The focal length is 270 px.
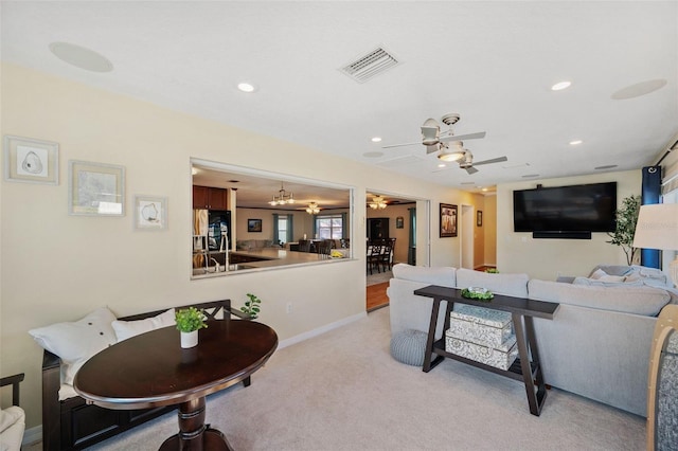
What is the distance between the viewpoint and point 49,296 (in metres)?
1.90

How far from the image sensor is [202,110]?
2496mm

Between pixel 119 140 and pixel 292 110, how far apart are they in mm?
1419

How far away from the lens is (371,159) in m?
4.16

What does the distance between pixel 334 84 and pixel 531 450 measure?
9.13 ft

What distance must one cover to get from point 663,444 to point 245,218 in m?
11.5

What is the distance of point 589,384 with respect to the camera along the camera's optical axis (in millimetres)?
2170

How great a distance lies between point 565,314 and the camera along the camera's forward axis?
7.38 ft

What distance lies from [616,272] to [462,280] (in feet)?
9.89

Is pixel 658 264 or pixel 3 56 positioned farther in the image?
pixel 658 264

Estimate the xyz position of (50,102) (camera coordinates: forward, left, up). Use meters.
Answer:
(1.92, 2.02, 0.86)

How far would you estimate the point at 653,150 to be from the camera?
12.6 feet

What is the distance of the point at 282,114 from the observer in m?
2.60

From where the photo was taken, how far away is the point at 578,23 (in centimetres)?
144

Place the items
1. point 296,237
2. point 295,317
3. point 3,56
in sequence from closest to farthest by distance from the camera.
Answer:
1. point 3,56
2. point 295,317
3. point 296,237

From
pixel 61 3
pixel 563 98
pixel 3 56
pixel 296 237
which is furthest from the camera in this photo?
pixel 296 237

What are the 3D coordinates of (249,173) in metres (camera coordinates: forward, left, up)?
(3.07, 1.00, 0.59)

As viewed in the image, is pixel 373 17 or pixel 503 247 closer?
pixel 373 17

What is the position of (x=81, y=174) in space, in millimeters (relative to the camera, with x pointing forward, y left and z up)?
(2020, 1897, 378)

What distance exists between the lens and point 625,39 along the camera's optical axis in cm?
156

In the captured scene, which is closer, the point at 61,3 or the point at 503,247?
the point at 61,3

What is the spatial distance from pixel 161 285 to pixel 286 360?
57.4 inches

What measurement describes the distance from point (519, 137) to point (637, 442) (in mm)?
2873
